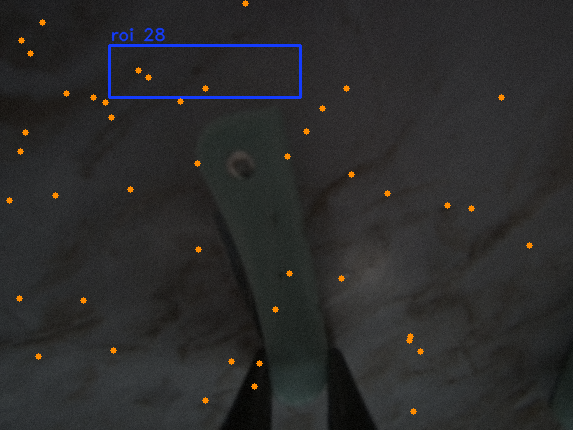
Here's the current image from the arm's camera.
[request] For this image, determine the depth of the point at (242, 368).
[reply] Approximately 9.6 centimetres
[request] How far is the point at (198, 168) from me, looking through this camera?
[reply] Approximately 6.8 centimetres
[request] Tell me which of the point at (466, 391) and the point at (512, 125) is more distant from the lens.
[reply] The point at (466, 391)
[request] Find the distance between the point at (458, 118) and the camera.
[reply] Approximately 6.5 centimetres
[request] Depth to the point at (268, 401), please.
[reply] Approximately 7.8 centimetres
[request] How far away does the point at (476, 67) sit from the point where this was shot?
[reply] Approximately 6.0 centimetres
